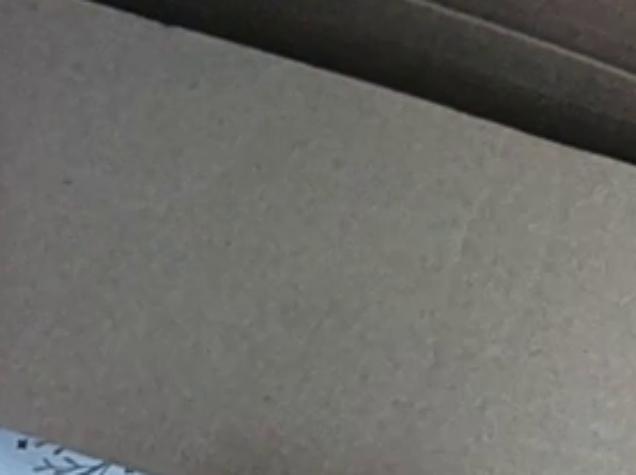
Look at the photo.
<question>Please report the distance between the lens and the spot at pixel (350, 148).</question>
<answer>~10.7 centimeters</answer>
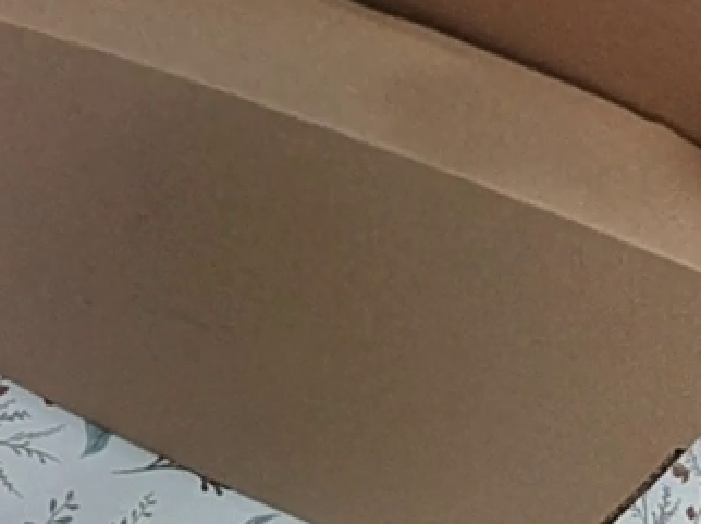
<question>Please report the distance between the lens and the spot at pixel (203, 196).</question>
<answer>~19.1 centimeters</answer>
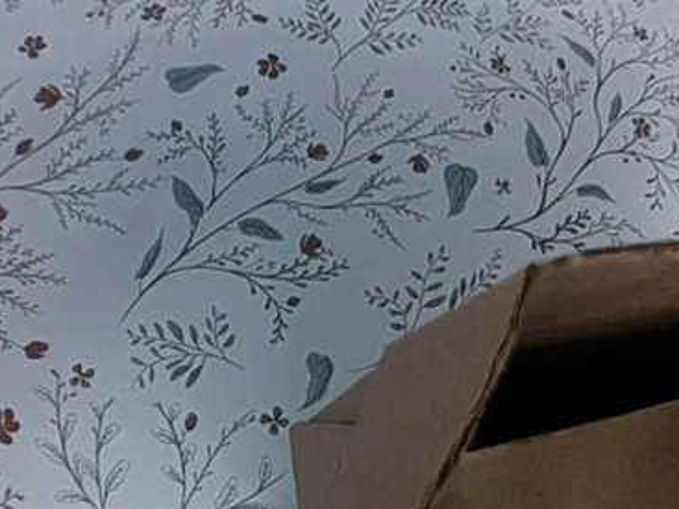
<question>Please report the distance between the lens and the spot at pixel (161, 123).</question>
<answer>~32.4 centimeters</answer>
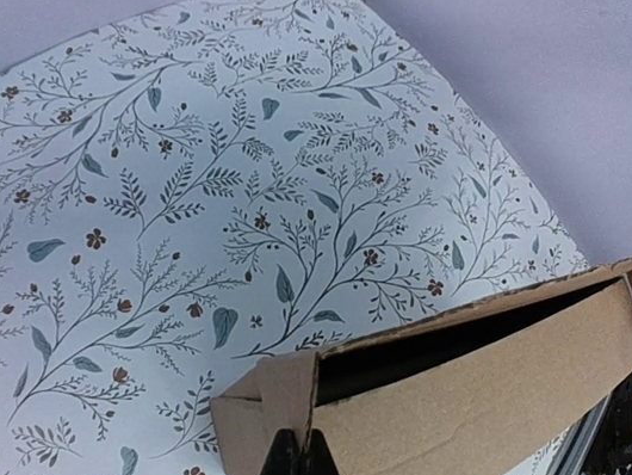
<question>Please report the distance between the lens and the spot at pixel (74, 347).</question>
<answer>~25.8 centimeters</answer>
